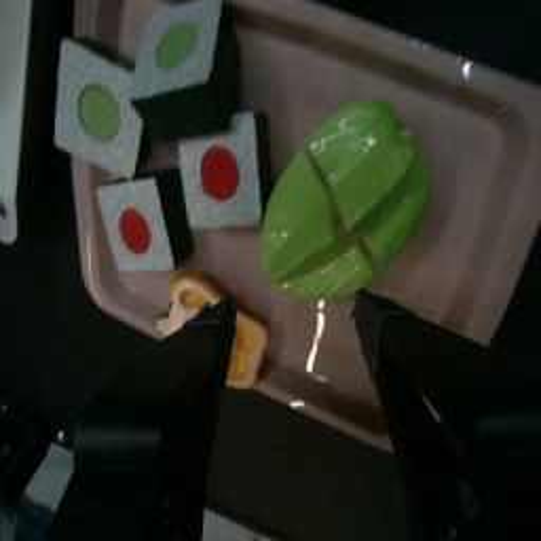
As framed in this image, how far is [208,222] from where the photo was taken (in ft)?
0.535

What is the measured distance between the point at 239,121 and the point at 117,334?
162 millimetres

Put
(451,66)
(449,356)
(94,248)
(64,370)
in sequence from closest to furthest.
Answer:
(449,356)
(451,66)
(94,248)
(64,370)

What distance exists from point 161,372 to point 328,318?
11.9 cm

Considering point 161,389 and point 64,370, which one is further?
point 64,370

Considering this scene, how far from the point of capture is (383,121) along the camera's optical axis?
0.421 feet

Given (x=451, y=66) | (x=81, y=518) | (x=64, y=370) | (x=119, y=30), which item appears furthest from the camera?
(x=64, y=370)

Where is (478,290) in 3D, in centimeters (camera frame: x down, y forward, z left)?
(0.8, 15.4, -9.6)

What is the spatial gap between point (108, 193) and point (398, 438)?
161 mm

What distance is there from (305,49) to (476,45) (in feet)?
0.222

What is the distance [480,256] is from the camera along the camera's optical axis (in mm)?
150

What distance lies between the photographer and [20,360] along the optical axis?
28.3 cm

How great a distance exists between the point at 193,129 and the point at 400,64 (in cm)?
8.8

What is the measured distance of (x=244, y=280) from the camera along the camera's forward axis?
0.194m

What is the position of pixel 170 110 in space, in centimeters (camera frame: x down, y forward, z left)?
(-4.9, 13.8, 4.3)

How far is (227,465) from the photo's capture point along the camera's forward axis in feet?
0.853

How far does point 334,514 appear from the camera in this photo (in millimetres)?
244

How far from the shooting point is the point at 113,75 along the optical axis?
0.152m

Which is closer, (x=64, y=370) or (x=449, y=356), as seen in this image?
(x=449, y=356)

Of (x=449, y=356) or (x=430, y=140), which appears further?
(x=430, y=140)

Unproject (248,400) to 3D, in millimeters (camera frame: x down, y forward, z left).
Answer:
(69, 231, 17)

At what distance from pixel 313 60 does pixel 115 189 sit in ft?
0.363

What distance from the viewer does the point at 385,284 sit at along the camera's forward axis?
0.550 feet
